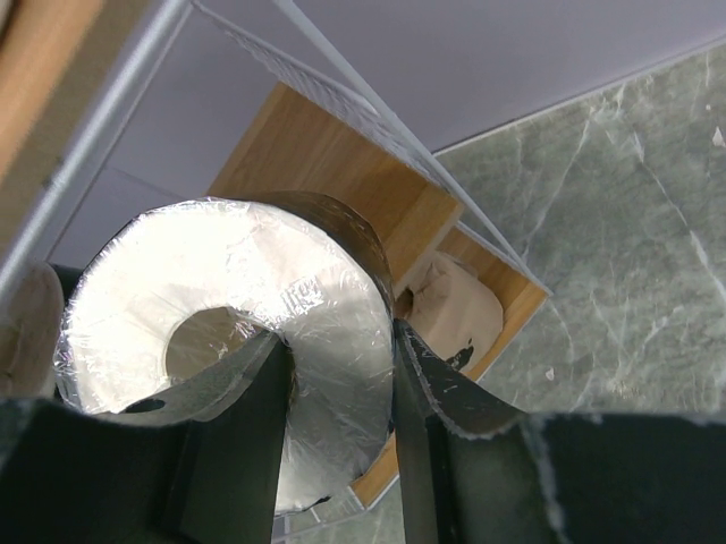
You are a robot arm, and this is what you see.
1. What's the camera depth reading for the black-wrapped paper towel roll at column 149, row 306? Reply in plain English.
The black-wrapped paper towel roll at column 149, row 306 lies at roughly 125 mm from the camera.
2. Which way should I jog the tool to line it up with the black-wrapped paper towel roll at column 149, row 306, left or right? Reply in plain English.
The lateral correction needed for the black-wrapped paper towel roll at column 149, row 306 is to the left.
